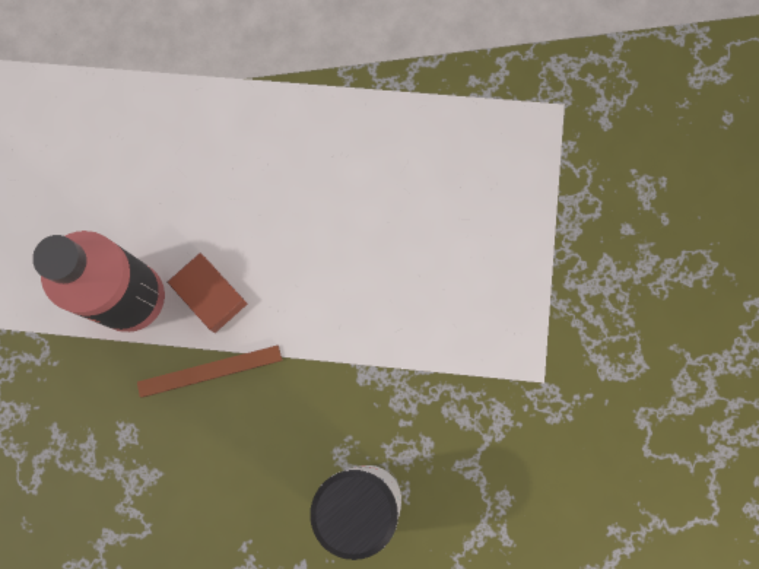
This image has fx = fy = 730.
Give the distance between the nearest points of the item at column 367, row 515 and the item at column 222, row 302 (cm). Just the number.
15.4
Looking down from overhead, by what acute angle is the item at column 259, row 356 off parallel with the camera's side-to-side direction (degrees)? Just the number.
14
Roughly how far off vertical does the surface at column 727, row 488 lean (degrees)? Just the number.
90
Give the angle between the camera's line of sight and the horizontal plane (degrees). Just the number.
77
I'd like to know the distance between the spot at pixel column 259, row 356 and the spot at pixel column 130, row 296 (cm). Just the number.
10.8
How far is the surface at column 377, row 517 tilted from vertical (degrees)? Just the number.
90
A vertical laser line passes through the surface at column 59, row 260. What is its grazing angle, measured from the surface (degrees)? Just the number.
90
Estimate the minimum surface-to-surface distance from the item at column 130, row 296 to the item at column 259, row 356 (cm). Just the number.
4.1
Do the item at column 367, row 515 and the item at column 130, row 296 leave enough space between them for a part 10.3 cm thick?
Yep
